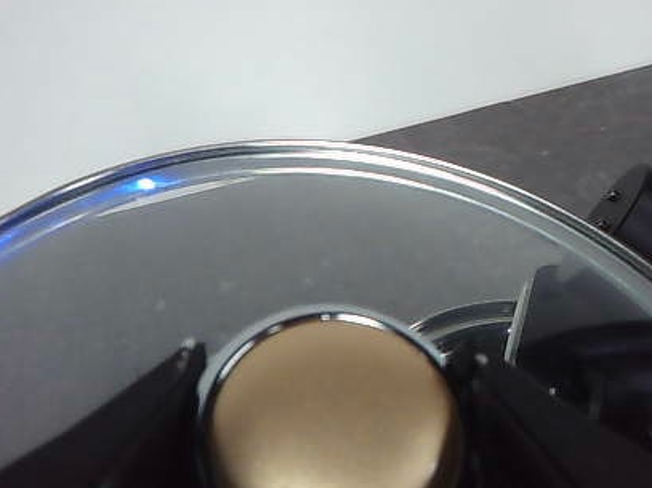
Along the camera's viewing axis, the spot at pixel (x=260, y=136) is 85 centimeters out.
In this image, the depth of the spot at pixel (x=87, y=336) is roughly 21 centimeters.
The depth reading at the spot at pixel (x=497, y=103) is 94 centimeters.
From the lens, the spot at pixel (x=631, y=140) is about 84 centimeters away.
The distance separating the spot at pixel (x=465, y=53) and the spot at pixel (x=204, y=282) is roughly 75 centimeters.
